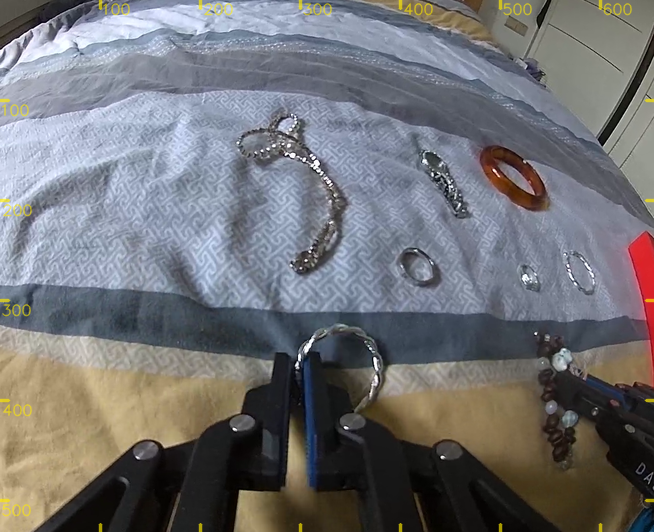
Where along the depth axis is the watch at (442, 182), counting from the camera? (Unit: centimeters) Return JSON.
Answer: {"result_cm": 20.7}
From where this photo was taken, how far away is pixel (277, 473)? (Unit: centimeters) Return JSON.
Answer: {"result_cm": 6.2}
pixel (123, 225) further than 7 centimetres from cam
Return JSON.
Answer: {"result": true}
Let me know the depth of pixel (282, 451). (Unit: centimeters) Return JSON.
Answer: {"result_cm": 6.9}
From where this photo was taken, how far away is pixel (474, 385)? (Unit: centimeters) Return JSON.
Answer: {"result_cm": 12.5}
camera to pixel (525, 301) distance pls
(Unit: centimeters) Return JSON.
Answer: {"result_cm": 16.6}
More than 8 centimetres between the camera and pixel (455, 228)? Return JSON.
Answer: {"result": true}
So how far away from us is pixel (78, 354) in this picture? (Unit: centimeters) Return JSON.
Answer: {"result_cm": 9.5}
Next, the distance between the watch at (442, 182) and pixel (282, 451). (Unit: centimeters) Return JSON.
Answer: {"result_cm": 19.8}
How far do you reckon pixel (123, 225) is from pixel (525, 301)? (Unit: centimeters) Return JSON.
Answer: {"result_cm": 23.1}
